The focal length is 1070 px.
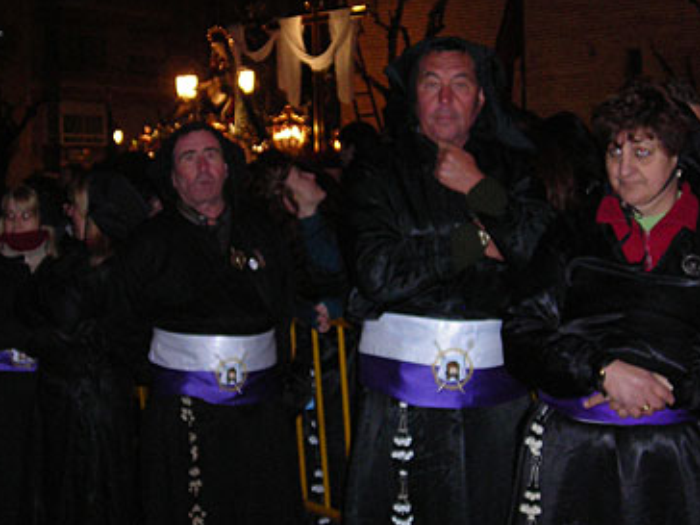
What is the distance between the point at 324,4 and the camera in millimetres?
23350

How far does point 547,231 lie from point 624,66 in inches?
748

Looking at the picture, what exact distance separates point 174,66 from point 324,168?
35.5 metres

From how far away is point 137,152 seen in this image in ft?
19.6

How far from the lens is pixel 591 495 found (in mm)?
3090

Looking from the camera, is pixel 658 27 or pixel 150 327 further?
pixel 658 27

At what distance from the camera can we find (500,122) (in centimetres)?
375

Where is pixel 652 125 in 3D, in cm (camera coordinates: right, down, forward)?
(87, -39, 310)

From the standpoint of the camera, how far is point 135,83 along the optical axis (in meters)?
40.1

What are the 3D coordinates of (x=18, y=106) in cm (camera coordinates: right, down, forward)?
(-1155, -542, 3676)

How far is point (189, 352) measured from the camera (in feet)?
14.3

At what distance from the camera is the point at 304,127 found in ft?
68.5

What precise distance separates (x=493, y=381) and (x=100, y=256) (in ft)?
6.88

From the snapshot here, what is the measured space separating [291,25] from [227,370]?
746 inches

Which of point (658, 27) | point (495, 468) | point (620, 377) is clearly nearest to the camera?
point (620, 377)

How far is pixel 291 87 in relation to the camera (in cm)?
2281

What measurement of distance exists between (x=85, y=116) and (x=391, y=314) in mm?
36766

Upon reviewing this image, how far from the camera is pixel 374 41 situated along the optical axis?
2424 cm

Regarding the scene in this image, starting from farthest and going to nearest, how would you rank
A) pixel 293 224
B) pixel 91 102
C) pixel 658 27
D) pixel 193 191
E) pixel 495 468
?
pixel 91 102, pixel 658 27, pixel 293 224, pixel 193 191, pixel 495 468

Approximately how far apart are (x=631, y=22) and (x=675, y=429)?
19.3m

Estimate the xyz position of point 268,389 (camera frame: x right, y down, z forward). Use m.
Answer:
(-0.35, 0.54, 4.51)

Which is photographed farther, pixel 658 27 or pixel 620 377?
pixel 658 27

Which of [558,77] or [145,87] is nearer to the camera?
[558,77]
